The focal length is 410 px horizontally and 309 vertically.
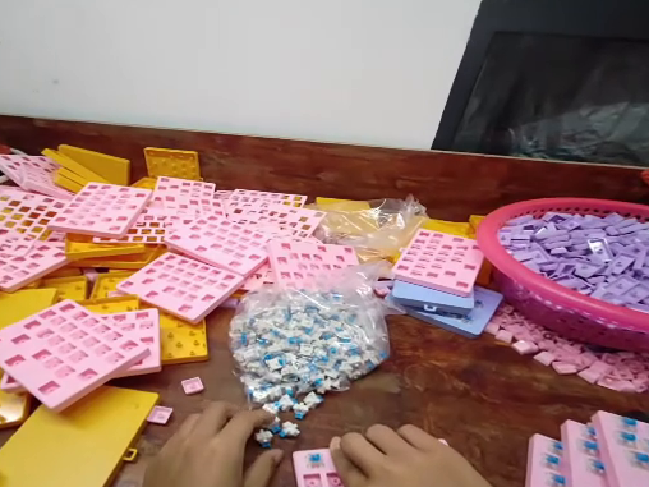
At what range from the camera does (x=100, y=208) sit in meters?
0.577

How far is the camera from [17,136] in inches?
29.86

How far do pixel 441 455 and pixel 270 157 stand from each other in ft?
2.081

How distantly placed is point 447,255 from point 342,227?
178mm

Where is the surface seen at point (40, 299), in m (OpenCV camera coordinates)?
(-0.349, 0.091, 0.461)

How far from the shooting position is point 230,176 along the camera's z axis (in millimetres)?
780

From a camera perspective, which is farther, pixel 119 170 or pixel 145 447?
pixel 119 170

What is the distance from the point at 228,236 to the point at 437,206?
0.435 m

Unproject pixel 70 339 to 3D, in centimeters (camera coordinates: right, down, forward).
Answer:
(-25.4, 12.7, 37.5)

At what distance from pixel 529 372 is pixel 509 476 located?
16.0 centimetres

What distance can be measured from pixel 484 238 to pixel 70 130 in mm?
771

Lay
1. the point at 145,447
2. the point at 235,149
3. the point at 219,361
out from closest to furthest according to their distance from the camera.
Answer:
1. the point at 145,447
2. the point at 219,361
3. the point at 235,149

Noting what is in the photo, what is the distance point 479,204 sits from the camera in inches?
31.71

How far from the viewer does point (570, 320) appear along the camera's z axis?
1.578ft

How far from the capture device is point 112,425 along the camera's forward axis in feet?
1.095

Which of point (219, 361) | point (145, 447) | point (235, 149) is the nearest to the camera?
point (145, 447)

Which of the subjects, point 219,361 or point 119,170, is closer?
point 219,361

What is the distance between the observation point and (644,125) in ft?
2.637

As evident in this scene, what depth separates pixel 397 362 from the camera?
463 mm

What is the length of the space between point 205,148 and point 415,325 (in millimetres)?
541

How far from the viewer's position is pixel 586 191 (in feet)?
2.372

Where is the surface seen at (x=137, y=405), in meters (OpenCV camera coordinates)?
(-0.177, 0.204, 0.354)
